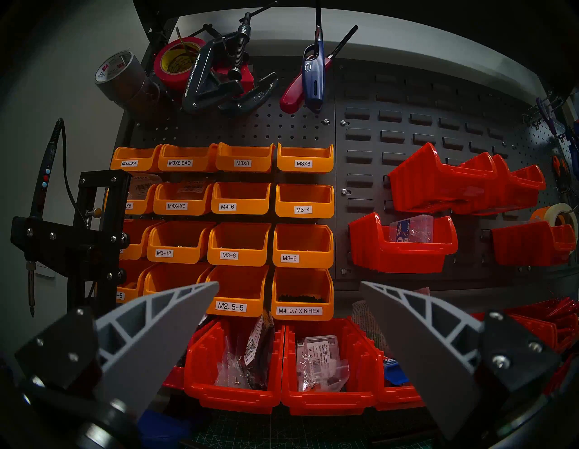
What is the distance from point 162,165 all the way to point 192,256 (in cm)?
16.7

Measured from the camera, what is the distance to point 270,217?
40.9cm

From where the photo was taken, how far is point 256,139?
0.445 meters

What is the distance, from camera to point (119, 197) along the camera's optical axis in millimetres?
287

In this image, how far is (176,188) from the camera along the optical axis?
388 millimetres

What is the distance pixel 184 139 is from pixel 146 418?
485 millimetres

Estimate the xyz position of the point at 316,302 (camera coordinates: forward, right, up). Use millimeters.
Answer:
(321, 41, -115)

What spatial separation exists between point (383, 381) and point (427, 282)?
0.848ft

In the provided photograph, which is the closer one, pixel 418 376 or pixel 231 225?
pixel 418 376

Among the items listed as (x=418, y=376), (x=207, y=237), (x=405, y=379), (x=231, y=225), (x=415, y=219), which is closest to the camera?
(x=418, y=376)

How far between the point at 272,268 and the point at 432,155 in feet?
0.956

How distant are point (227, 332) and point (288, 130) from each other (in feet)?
1.285

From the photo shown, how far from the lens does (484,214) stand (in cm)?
37.6

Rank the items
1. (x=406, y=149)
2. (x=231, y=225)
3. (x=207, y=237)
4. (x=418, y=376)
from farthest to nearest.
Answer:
(x=406, y=149) → (x=231, y=225) → (x=207, y=237) → (x=418, y=376)

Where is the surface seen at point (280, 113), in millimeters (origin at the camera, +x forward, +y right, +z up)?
(453, -17, 237)

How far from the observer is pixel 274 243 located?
335mm

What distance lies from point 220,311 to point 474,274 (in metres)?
0.485

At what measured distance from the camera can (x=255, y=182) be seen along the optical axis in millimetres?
420

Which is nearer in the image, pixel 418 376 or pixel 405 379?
pixel 418 376

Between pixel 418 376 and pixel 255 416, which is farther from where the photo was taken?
pixel 255 416

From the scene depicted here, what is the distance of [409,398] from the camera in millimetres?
199

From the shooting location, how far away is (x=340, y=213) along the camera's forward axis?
0.419m

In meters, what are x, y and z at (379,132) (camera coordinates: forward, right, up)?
(0.442, 0.190, 0.193)
